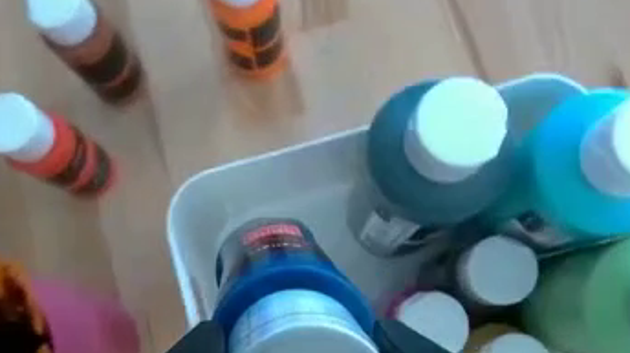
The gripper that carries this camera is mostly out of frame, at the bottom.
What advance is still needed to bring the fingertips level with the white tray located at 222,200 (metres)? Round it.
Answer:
0.20 metres from the fingertips.
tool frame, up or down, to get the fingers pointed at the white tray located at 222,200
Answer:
You'd move down.
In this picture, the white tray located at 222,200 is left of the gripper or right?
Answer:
Left, no doubt.
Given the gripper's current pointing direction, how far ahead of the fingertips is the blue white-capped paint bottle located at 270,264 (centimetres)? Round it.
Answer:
Something like 1 centimetre.
